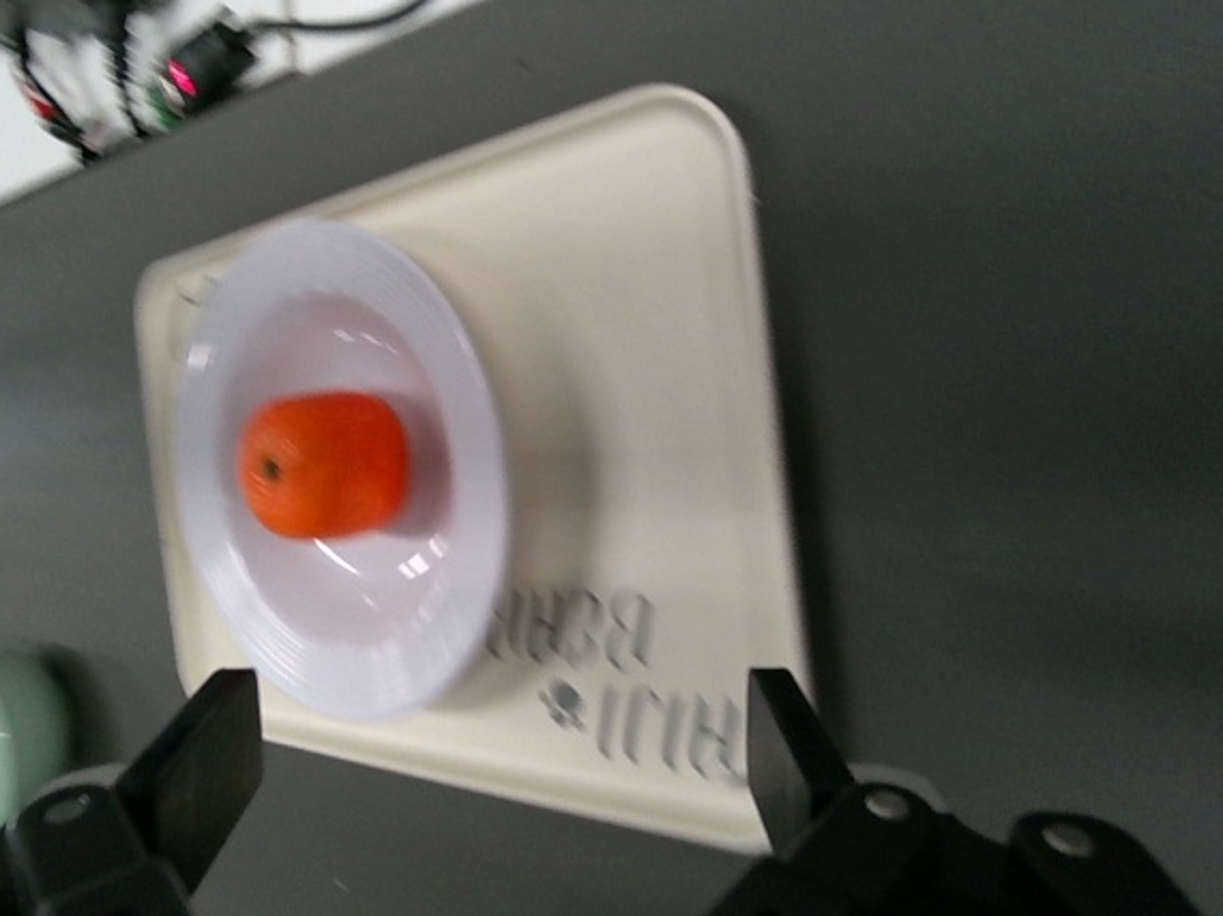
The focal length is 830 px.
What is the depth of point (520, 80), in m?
0.336
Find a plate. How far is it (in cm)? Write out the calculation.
Location: (361, 625)
Edges: (318, 222), (361, 717)
Span in pixels = √((361 − 318)² + (717 − 222)²) = 497 px
Physical span ≈ 23.8 cm
Depth = focal length × physical span ÷ span in pixels = 830 × 23.8 ÷ 497 = 39.7 cm
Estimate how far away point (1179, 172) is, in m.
0.218
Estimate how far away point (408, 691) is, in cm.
38.7
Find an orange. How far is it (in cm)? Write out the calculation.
Location: (325, 455)
Edges: (239, 465), (408, 465)
Span in pixels = 408 − 239 = 169 px
Physical span ≈ 7.3 cm
Depth = focal length × physical span ÷ span in pixels = 830 × 7.3 ÷ 169 = 35.9 cm
